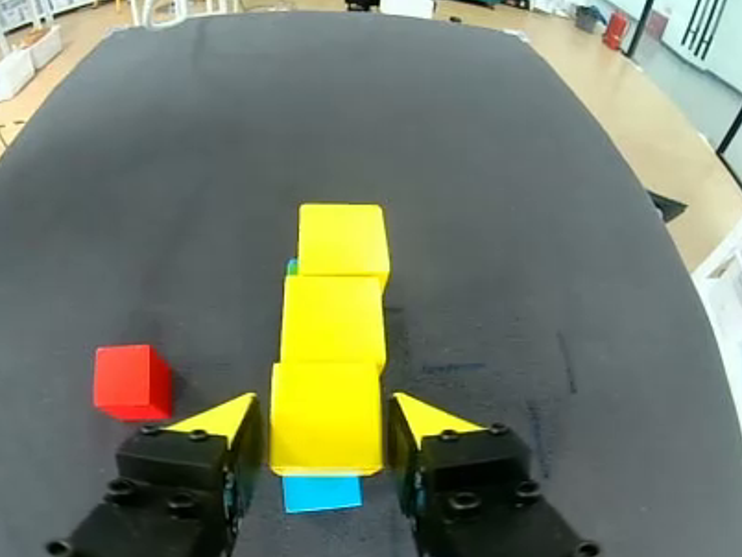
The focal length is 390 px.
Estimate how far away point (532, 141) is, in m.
0.330
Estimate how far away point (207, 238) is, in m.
0.241
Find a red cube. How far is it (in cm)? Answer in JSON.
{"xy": [131, 377], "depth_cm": 15.4}
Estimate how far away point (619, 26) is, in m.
2.837
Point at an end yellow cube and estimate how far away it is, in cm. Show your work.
Position in the image: (340, 235)
Edge pixels: (298, 247), (386, 247)
Apparent size = 386 - 298 = 88 px
Real size: about 3.0 cm
Distance from the camera = focal length * real size / apparent size = 390 * 3.0 / 88 = 13.3 cm
